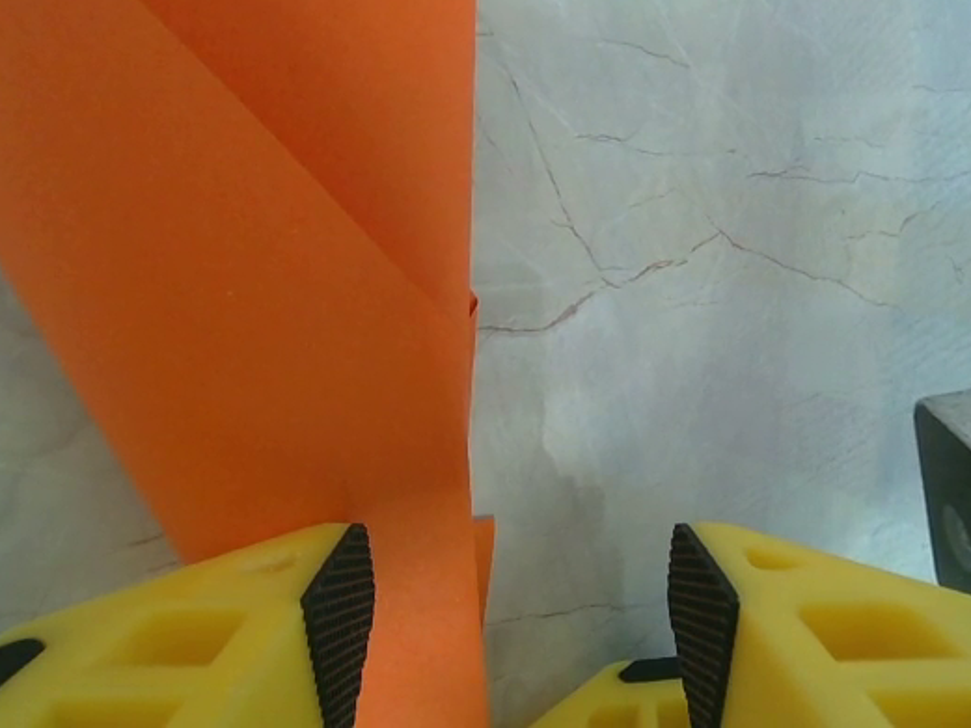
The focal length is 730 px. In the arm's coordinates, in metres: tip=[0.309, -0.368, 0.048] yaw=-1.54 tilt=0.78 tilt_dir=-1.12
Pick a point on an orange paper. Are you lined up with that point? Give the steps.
Orange paper: pixel (202, 40)
Where the gripper would land if it went straight down: (417, 500)
Error right in the picture ≈ -0.026 m
Error up in the picture ≈ 0.064 m
Picture right, in the arm's axes = (cos(yaw), sin(yaw)) = (cos(-1.54), sin(-1.54)) = (0.031, -1.000)
Picture up, in the arm's axes = (-sin(yaw), cos(yaw)) = (1.000, 0.031)
Move = error right × picture right + error up × picture up = -0.026 × (0.031, -1.000) + 0.064 × (1.000, 0.031) = (0.063, 0.028) m
Goal = tip + move = (0.309, -0.368) + (0.063, 0.028) = (0.372, -0.340) m
Length of the move = √(0.063² + 0.028²) = 0.069 m
Lined up (within 0.02 m)? 0.069 ≥ 0.02, so no
